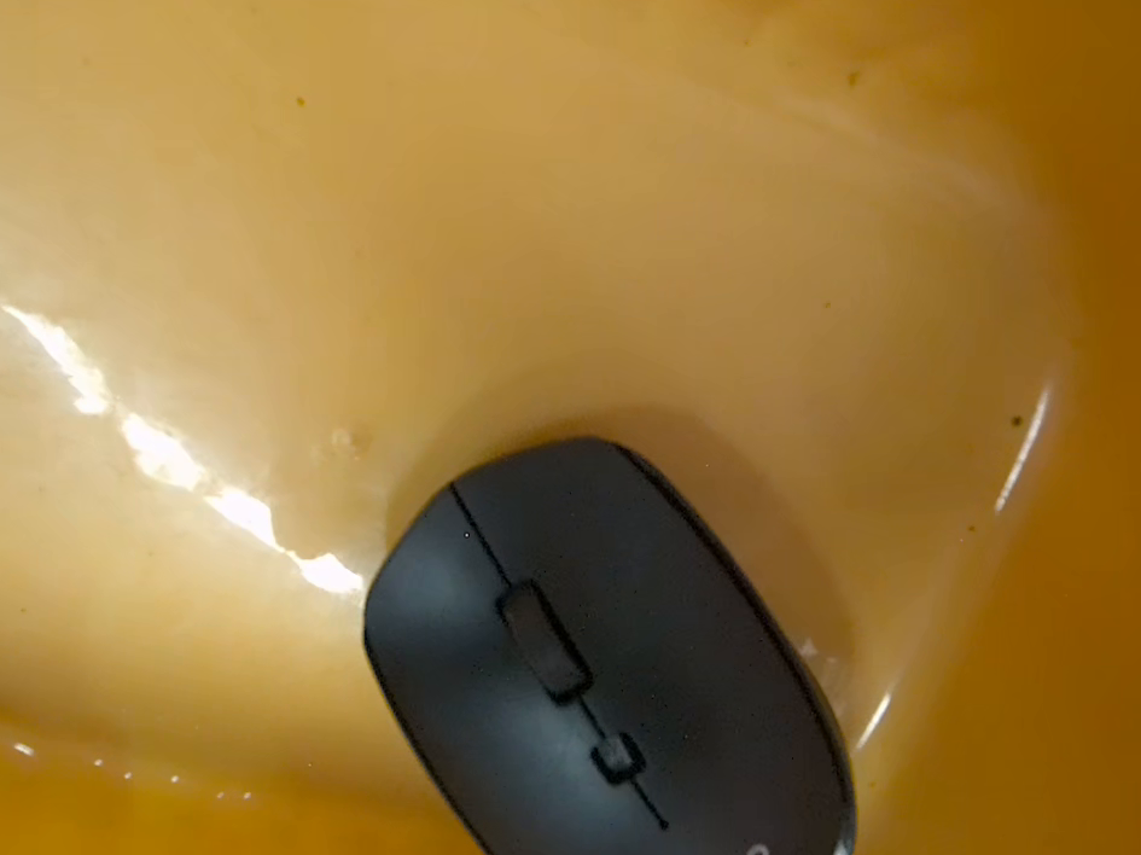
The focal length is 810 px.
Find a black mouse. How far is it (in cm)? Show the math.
Location: (592, 676)
Endpoints: (459, 814), (766, 609)
Size in pixels = √((766 − 459)² + (814 − 609)²) = 369 px
Physical size ≈ 6.0 cm
Depth = focal length × physical size / size in pixels = 810 × 6.0 / 369 = 13.2 cm
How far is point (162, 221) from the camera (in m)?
0.12
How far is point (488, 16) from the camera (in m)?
0.11
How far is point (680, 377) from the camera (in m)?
0.13
